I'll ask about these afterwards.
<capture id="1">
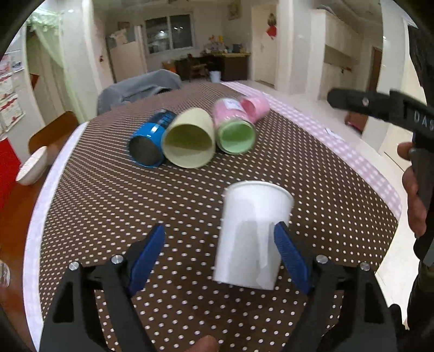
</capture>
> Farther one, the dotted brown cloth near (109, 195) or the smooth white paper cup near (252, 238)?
the dotted brown cloth
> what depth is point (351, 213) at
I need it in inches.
7.3 inches
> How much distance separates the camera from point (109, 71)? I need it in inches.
86.8 inches
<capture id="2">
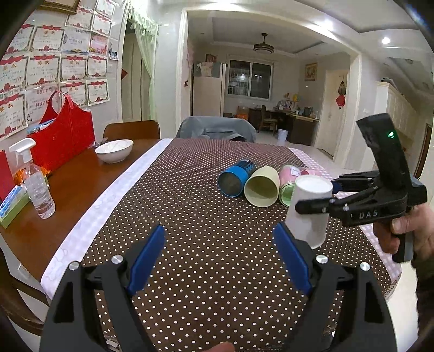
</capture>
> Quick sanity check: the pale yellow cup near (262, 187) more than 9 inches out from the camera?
yes
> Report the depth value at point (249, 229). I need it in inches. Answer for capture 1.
5.0 inches
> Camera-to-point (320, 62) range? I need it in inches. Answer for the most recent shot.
110.1 inches
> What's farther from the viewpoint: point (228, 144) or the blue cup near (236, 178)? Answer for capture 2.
point (228, 144)
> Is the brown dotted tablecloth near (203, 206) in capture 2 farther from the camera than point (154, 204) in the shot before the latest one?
yes
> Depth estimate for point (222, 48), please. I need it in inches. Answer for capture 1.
141.8 inches
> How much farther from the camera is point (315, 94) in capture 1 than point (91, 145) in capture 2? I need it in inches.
85.6 inches
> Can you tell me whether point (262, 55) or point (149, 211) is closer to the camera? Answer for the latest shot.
point (149, 211)
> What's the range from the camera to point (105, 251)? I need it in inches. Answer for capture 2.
9.1 inches
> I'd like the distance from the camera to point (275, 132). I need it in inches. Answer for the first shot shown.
13.2 inches
